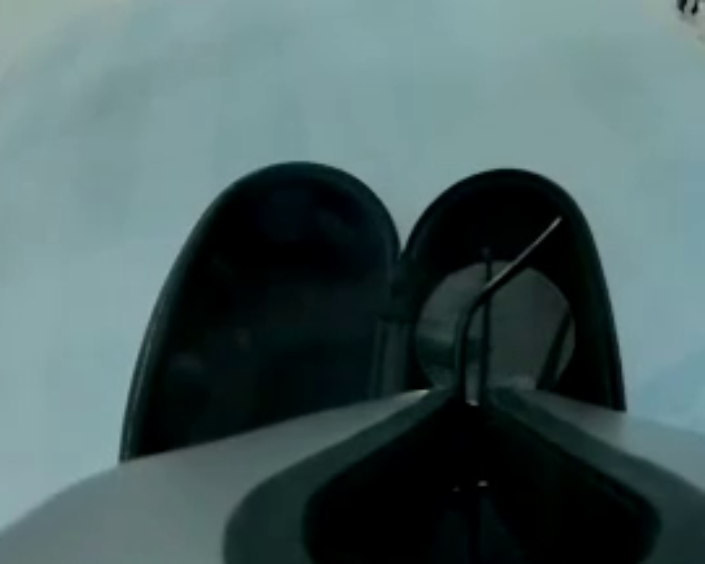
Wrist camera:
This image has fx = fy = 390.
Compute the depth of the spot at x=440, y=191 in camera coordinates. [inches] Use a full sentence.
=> Relative to the camera, the spot at x=440, y=191 sits at a depth of 6.5 in.
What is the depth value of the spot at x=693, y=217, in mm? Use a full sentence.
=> The spot at x=693, y=217 has a depth from the camera of 129 mm.
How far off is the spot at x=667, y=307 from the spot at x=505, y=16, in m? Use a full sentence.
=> The 3D distance between the spot at x=505, y=16 and the spot at x=667, y=307 comes to 0.202 m.
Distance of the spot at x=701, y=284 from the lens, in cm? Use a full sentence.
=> The range from the camera to the spot at x=701, y=284 is 12.0 cm.
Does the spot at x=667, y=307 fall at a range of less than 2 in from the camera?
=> no
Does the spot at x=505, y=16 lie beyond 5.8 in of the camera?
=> yes
